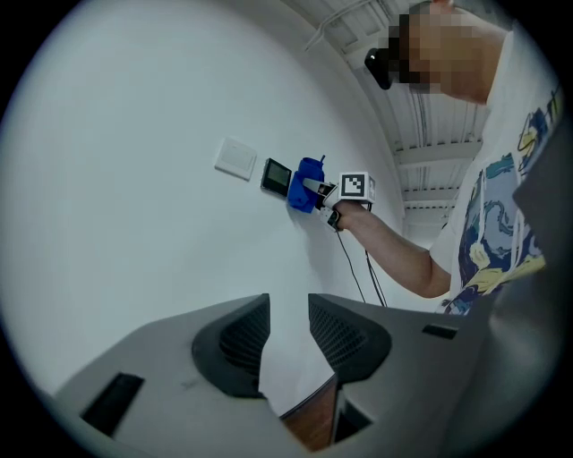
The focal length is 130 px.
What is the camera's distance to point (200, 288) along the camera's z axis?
24.2 centimetres

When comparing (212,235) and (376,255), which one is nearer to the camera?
(212,235)

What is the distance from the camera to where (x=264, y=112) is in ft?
1.120

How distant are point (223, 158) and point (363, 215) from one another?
1.172 feet

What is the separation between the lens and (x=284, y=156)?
0.393 m

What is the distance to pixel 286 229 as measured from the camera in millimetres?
395

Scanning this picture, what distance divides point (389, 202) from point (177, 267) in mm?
2233

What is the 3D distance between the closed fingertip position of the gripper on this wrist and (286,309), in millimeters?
348

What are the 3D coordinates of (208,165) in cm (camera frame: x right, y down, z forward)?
(-17.4, -14.0, 25.5)

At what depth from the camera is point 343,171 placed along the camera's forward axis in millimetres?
651

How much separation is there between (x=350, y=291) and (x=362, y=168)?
0.836m

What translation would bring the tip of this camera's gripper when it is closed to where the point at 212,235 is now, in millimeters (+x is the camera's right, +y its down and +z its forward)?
(-168, -38, 156)

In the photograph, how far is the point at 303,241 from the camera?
1.453ft

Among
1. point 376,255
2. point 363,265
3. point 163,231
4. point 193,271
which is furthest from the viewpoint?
point 363,265

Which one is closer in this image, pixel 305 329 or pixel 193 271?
pixel 193 271

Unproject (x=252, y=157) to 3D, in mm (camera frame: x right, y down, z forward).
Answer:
(-91, -180, 315)

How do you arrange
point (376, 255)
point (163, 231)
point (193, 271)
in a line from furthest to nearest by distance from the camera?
point (376, 255), point (193, 271), point (163, 231)

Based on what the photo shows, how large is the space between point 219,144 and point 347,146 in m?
0.763

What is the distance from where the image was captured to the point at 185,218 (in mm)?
231

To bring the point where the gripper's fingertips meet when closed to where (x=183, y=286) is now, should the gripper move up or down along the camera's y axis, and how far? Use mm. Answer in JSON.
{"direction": "down", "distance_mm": 65}

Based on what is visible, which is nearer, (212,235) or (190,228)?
(190,228)

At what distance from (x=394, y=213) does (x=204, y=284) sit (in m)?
2.648

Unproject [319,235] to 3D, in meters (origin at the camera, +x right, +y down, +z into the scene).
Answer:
(0.117, 0.027, 0.496)

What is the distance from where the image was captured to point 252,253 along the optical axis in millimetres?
325

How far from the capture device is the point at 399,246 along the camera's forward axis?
266mm

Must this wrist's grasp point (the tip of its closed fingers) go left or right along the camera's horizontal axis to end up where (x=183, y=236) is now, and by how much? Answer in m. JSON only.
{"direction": "left", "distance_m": 0.214}

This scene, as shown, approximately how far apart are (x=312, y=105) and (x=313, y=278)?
0.771 metres
